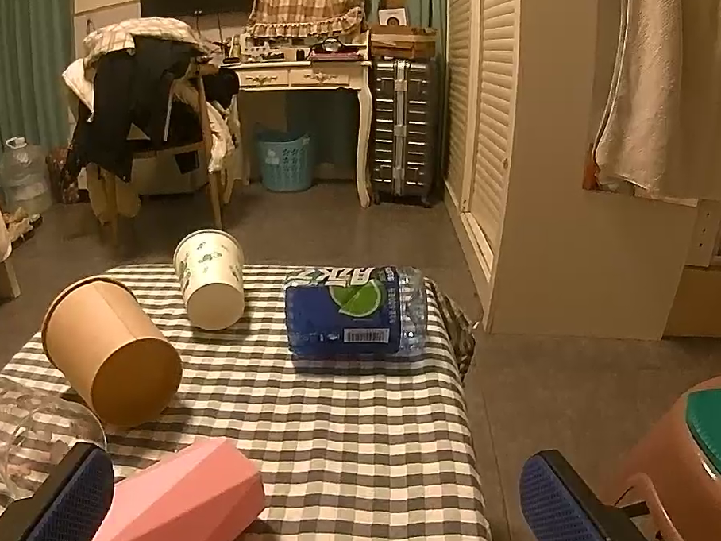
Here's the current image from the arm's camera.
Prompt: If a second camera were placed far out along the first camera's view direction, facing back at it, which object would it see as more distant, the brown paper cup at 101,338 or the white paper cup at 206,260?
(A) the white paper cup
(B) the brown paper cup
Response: B

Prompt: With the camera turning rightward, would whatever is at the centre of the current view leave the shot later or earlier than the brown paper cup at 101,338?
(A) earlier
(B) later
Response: B

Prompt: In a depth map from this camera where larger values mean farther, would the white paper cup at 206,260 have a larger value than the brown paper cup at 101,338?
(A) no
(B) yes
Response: B

